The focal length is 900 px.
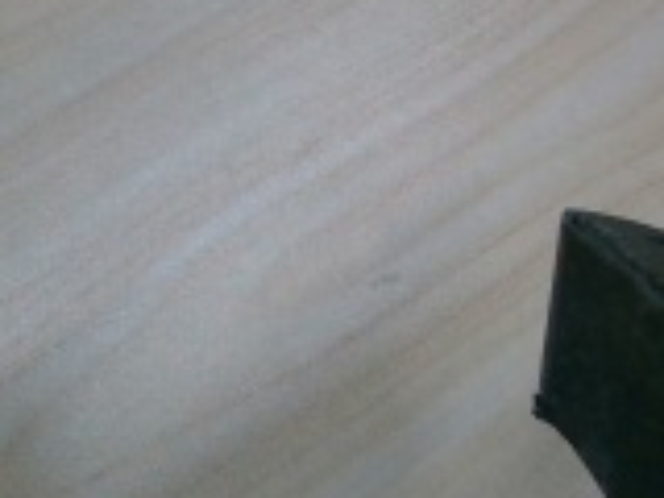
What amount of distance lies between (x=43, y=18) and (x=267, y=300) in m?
0.059

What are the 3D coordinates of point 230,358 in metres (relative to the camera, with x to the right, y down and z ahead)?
(-0.014, 0.015, 0.123)

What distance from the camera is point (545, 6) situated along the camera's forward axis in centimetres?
16.0

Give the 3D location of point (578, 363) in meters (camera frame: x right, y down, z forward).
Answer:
(0.024, 0.011, 0.094)

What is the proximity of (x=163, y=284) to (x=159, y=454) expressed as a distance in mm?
24

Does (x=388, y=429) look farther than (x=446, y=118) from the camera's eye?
No

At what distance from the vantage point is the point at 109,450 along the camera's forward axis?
11.5cm

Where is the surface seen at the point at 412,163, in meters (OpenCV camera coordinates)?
(0.012, -0.013, 0.142)

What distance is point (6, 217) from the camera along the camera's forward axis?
124 mm

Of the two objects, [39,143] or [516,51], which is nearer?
[39,143]

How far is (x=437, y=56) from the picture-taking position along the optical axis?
15.1 centimetres

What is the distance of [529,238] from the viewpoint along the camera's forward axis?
5.54 inches

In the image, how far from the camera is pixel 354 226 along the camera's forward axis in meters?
0.136

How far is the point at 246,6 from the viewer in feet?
0.486

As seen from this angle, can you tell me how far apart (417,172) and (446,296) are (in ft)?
0.067

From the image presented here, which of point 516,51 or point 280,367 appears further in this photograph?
point 516,51

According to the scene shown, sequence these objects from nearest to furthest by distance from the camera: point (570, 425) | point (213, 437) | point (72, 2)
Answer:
point (570, 425)
point (213, 437)
point (72, 2)

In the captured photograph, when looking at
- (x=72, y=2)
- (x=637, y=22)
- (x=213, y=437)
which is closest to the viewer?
(x=213, y=437)

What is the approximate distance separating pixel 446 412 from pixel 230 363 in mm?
30

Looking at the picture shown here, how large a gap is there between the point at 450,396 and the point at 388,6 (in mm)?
66

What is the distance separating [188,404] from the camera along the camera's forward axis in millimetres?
119

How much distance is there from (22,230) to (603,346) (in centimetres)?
7.8

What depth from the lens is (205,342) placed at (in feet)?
0.405
